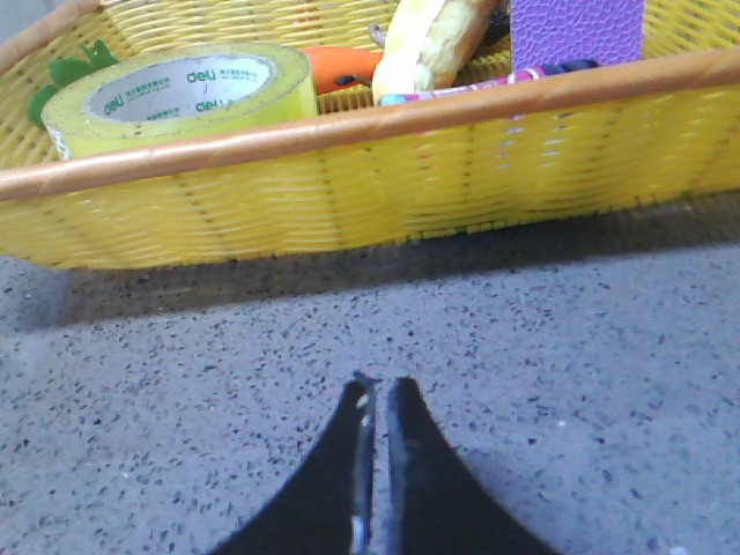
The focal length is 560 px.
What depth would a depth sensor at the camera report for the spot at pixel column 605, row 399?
In this image, the depth of the spot at pixel column 605, row 399 is roughly 16.3 centimetres.
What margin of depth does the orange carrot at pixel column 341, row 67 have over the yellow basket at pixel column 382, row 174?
The distance from the camera to the orange carrot at pixel column 341, row 67 exceeds that to the yellow basket at pixel column 382, row 174 by 14.2 centimetres.
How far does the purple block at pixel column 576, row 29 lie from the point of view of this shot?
The purple block at pixel column 576, row 29 has a depth from the camera of 27.5 centimetres.
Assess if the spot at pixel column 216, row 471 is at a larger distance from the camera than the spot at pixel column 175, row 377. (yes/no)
No
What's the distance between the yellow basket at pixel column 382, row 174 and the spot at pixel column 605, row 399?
The estimated distance from the spot at pixel column 605, row 399 to the yellow basket at pixel column 382, row 174 is 9.4 centimetres.
